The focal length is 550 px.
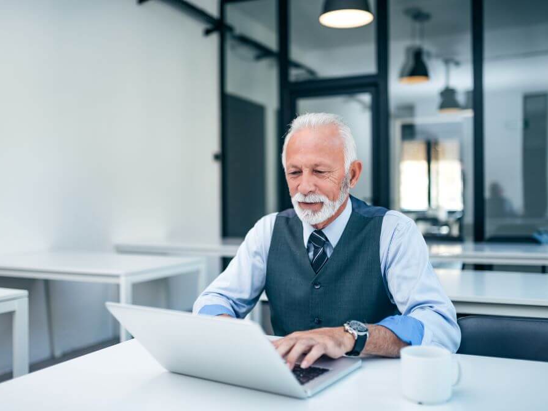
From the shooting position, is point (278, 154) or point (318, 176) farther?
point (278, 154)

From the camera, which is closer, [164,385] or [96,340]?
[164,385]

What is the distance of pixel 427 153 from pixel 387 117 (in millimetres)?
465

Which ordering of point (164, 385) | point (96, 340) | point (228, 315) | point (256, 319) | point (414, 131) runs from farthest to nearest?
point (414, 131) → point (96, 340) → point (256, 319) → point (228, 315) → point (164, 385)

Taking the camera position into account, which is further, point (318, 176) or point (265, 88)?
point (265, 88)

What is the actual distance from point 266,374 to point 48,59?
10.9ft

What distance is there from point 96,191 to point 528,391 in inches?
140

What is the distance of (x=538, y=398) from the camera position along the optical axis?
3.18 ft

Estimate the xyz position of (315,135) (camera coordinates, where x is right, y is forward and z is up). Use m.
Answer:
(0.12, 1.59, 0.20)

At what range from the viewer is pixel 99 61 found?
411 cm

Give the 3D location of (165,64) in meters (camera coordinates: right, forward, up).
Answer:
(-0.97, 4.91, 1.26)

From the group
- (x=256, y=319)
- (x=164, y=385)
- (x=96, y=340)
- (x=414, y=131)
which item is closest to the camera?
(x=164, y=385)

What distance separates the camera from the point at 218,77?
18.4 ft

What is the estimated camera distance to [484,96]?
4.62m

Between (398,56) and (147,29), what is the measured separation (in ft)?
7.15

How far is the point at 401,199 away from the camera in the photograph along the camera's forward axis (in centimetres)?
483

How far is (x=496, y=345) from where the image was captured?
1408 mm

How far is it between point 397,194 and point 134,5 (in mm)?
2725

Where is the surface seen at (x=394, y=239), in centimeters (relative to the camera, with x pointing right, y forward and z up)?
(34, 156, -9)

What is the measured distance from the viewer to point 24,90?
345 centimetres

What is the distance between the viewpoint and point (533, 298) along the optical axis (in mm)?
2025

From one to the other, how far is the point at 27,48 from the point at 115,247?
1.56 m

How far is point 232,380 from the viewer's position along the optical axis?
1022 millimetres
